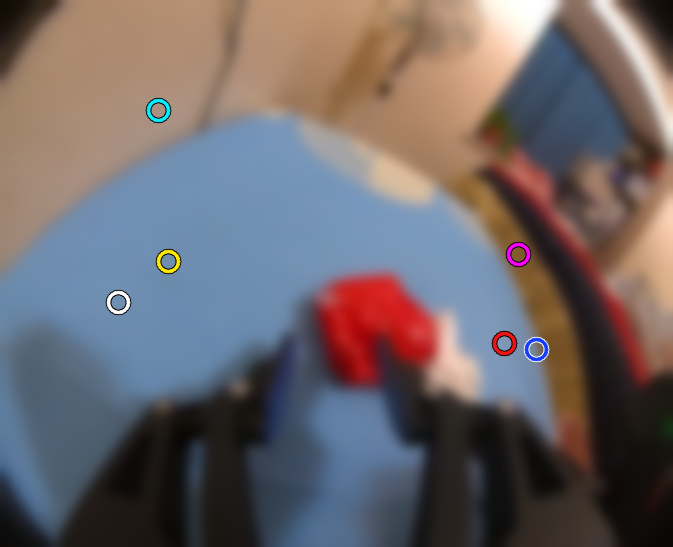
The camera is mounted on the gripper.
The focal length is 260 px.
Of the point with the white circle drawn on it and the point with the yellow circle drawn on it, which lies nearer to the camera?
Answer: The point with the white circle drawn on it.
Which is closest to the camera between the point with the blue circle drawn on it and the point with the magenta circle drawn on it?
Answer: The point with the blue circle drawn on it.
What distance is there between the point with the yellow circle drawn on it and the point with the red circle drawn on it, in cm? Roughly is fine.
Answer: Roughly 31 cm.
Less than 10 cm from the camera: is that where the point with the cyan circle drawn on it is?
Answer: No.
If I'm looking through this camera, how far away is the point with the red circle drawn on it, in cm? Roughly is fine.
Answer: Roughly 23 cm.
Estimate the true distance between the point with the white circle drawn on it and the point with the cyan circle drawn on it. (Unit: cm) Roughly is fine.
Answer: Roughly 16 cm.
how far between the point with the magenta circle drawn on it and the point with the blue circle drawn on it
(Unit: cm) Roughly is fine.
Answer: Roughly 46 cm.
